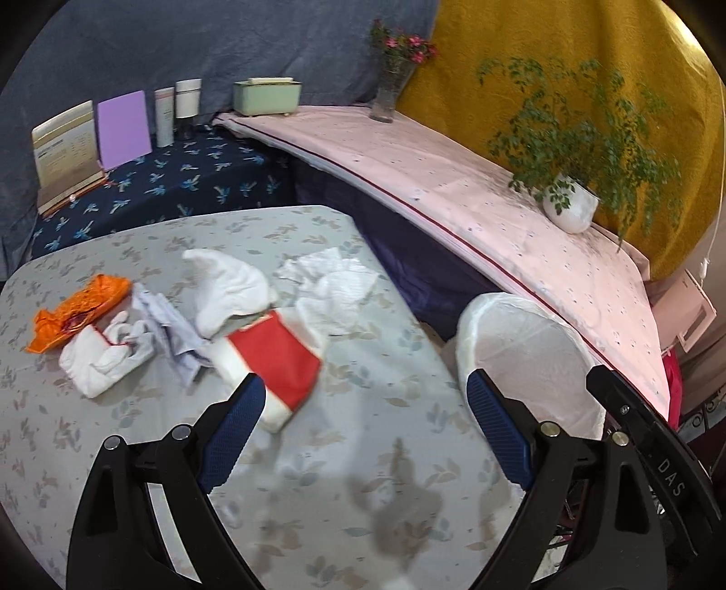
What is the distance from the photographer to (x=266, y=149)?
65.1 centimetres

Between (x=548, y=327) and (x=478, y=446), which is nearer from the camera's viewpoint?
(x=478, y=446)

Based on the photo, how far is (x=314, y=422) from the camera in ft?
0.662

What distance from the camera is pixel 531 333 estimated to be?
0.374 meters

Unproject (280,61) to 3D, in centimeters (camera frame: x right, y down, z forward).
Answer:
(-28.5, -78.9, 66.9)

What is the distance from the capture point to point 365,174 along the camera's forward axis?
466 mm

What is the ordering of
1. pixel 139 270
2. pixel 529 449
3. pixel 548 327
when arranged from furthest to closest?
1. pixel 548 327
2. pixel 139 270
3. pixel 529 449

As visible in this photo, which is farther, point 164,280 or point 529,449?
point 164,280

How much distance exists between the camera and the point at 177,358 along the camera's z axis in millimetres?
190

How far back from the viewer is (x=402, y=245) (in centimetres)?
65.1

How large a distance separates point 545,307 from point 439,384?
236 millimetres

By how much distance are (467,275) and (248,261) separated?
1.397 ft

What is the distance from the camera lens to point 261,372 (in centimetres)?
19.1

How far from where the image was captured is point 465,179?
0.607 metres

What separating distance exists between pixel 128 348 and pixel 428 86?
1206mm

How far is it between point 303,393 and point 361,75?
1.199 m

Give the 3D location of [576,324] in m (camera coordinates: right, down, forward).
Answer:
(0.319, 0.045, 0.329)

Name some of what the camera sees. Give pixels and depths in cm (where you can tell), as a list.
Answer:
- leaf-patterned table (55, 409)
- red-and-white packet (277, 368): 19.7 cm
- white rag (105, 359)
- orange wrapper (77, 313)
